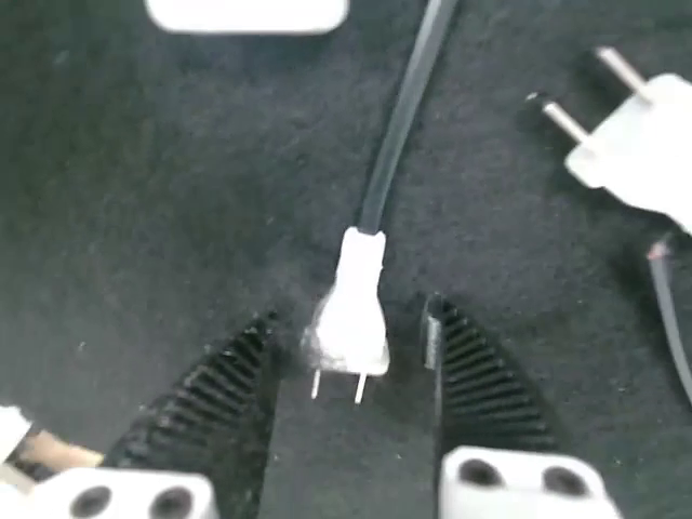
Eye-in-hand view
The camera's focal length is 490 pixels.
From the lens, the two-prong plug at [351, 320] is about 4.9 inches away.
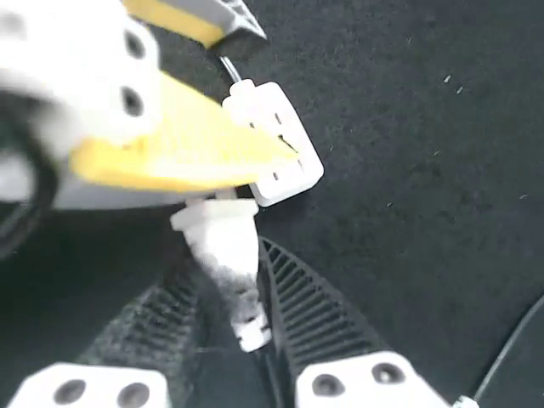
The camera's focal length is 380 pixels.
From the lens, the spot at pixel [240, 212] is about 4.5 inches away.
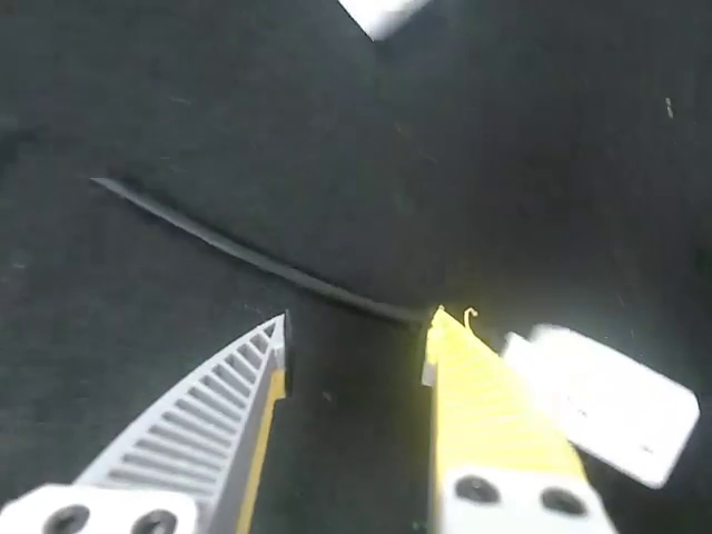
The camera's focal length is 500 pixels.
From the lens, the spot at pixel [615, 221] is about 6.8 inches away.
